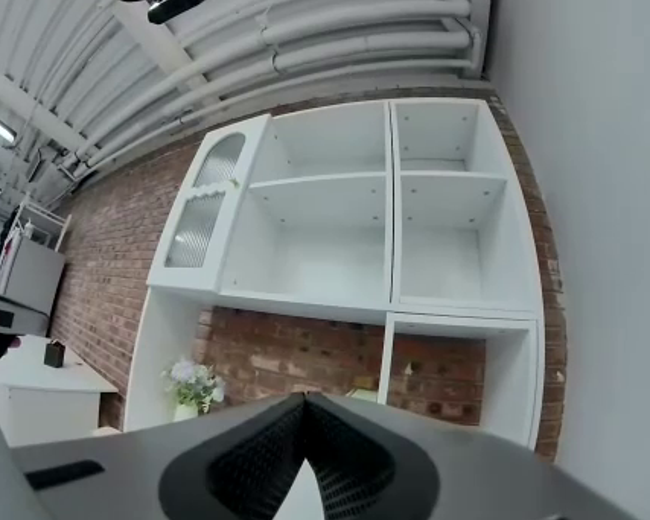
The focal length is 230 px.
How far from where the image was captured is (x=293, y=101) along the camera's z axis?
53.41 inches

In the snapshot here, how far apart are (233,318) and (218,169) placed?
1.840ft

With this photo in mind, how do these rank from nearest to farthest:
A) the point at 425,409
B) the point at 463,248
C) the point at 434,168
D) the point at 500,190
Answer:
the point at 500,190
the point at 425,409
the point at 463,248
the point at 434,168

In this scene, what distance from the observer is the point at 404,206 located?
63.1cm

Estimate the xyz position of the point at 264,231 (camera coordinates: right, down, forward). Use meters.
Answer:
(-0.198, -0.095, 0.736)

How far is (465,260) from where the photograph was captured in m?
0.655

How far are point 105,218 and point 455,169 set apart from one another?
261.2 centimetres

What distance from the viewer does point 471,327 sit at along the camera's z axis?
38.5 cm

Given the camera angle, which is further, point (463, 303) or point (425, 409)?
point (425, 409)

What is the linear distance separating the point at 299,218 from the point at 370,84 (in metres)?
1.096

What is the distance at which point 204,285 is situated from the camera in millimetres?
527

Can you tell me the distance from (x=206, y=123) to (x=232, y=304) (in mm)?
1614

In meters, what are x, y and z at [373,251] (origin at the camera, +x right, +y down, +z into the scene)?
(0.156, -0.028, 0.734)

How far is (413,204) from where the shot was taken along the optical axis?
0.621 m

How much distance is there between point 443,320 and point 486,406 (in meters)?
0.306

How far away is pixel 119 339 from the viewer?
38.83 inches

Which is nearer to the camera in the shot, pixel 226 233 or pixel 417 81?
pixel 226 233

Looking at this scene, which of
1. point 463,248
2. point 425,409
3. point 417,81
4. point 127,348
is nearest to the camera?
point 425,409

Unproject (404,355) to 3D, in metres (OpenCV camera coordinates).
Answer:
(0.245, 0.285, 0.646)

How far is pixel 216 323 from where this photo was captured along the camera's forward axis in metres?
0.862

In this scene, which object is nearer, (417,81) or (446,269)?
(446,269)

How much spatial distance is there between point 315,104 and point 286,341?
1340 millimetres

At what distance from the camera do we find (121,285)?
3.781ft
